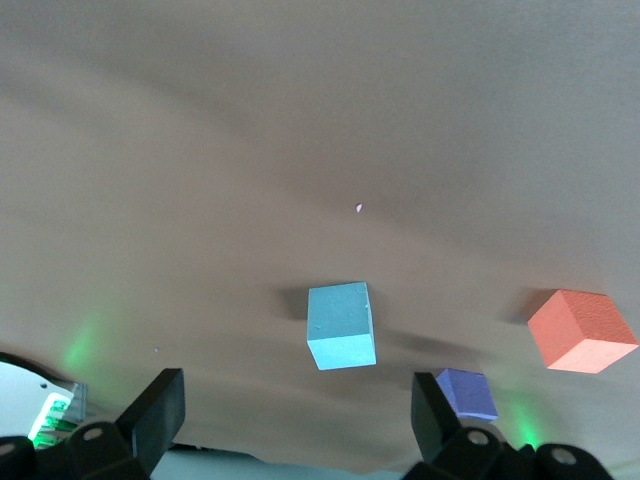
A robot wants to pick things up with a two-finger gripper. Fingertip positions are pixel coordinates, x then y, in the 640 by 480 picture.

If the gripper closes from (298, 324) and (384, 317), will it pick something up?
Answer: Yes

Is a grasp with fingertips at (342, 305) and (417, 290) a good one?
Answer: No

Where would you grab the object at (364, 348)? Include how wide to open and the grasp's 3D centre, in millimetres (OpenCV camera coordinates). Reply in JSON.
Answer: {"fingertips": [[303, 330], [381, 322]], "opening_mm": 80, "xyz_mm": [19, 83, 391]}

